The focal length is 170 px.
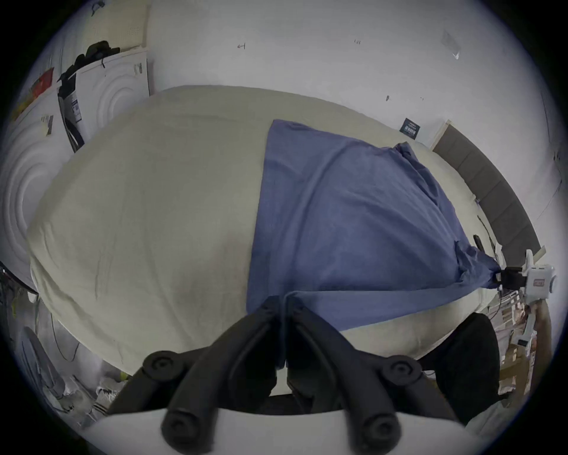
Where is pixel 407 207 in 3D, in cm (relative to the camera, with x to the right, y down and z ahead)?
(26.3, -4.4, 29.6)

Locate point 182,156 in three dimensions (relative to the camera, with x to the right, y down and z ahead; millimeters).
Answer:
(-191, -136, 261)

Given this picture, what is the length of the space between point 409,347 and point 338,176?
0.310 m

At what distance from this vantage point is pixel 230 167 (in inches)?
10.35

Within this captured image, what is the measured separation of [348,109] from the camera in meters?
0.797

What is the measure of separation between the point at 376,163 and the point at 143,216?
49.3 centimetres

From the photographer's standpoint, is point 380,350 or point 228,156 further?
point 228,156

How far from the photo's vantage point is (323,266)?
7.78 inches

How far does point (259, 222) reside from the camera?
214mm

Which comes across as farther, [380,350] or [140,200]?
[140,200]

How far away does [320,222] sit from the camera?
0.758 ft

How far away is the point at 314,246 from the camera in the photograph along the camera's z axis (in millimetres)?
209

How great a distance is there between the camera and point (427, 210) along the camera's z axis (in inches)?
12.33

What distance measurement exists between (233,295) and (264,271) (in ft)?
0.141

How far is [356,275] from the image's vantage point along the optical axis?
0.202m

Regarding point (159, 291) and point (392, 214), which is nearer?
point (159, 291)

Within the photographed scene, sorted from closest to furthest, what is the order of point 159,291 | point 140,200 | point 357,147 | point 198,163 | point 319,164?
point 159,291 < point 140,200 < point 198,163 < point 319,164 < point 357,147

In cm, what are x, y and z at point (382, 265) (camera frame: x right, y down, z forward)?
(14.4, 5.5, 21.8)

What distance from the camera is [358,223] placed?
247mm

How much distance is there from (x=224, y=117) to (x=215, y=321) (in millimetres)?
466

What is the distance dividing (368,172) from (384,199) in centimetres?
8.1

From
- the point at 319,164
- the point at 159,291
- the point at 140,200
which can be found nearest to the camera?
the point at 159,291

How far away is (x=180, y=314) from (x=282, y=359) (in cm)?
11.6
